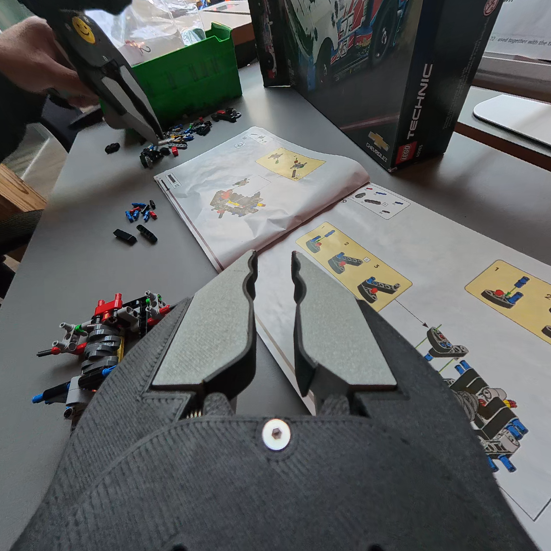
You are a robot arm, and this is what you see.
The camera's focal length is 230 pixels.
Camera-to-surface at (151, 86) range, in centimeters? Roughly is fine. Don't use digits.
forty-five centimetres
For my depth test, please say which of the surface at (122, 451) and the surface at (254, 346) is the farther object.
the surface at (254, 346)
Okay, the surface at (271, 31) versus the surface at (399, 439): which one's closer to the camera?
the surface at (399, 439)
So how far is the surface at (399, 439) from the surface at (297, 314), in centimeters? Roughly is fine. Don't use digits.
five centimetres
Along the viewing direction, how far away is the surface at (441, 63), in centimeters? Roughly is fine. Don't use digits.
nineteen centimetres
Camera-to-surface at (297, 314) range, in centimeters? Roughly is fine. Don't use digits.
nine centimetres
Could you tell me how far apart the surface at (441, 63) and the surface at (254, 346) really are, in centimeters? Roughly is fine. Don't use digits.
twenty-seven centimetres
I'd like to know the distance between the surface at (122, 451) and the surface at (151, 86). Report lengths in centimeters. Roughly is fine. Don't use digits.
sixty-one centimetres
